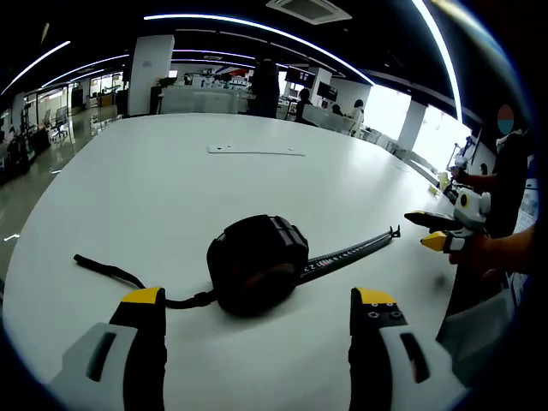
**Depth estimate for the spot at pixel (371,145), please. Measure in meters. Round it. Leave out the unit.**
1.36

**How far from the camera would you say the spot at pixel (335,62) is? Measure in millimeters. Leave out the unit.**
4277

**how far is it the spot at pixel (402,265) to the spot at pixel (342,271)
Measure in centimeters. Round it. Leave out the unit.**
14

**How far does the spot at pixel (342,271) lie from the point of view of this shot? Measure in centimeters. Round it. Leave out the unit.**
21

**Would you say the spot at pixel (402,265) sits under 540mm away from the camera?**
Yes.

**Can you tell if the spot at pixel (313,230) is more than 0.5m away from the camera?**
No.

